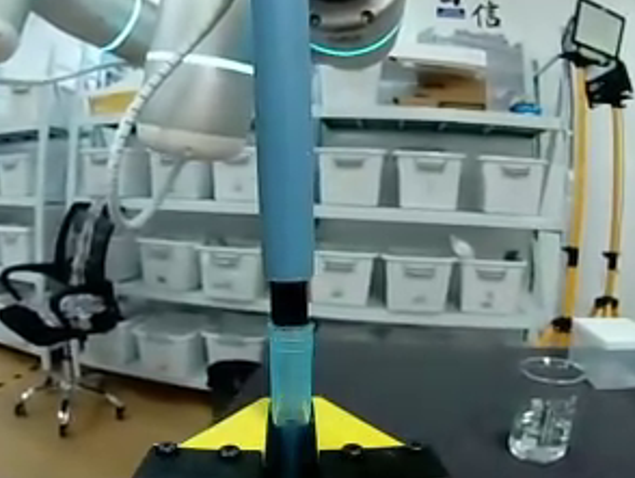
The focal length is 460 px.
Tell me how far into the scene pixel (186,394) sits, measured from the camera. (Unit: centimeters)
210.3 cm

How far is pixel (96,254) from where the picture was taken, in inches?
67.5 in

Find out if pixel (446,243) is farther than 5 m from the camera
nope

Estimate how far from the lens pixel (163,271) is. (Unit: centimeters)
198.9 cm

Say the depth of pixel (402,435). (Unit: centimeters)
40.3 cm

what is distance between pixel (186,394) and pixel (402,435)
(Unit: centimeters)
193.9 cm

